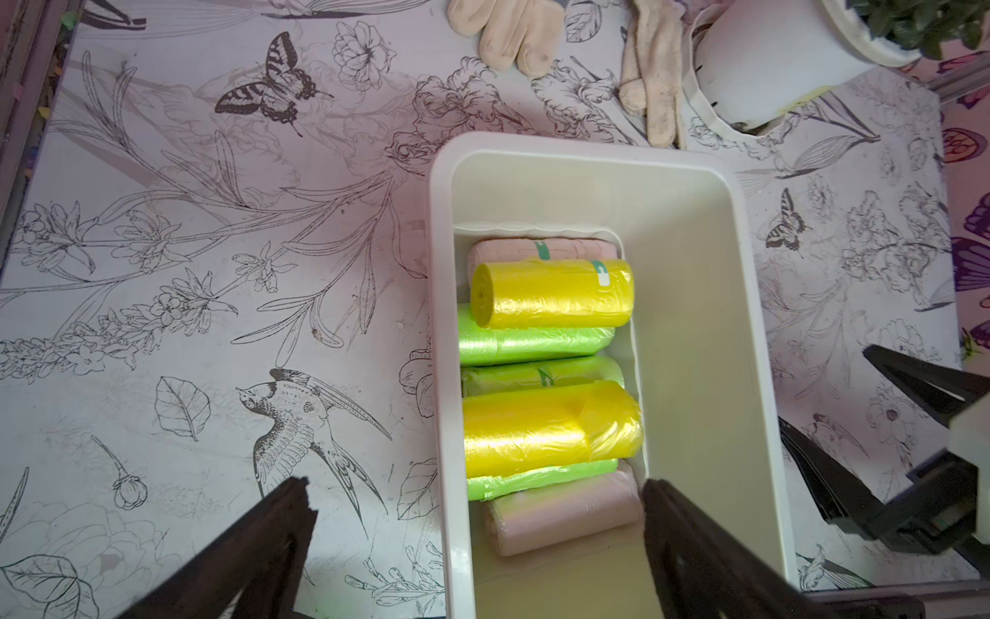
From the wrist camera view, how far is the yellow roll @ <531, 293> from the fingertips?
16.7 cm
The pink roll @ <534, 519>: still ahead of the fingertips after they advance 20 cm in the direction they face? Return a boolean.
False
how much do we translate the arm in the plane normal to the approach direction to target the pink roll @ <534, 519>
4.3 cm to the right; 17.4 cm down
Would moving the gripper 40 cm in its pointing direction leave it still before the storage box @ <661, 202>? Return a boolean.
False
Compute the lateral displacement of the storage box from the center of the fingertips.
13.8 cm to the right
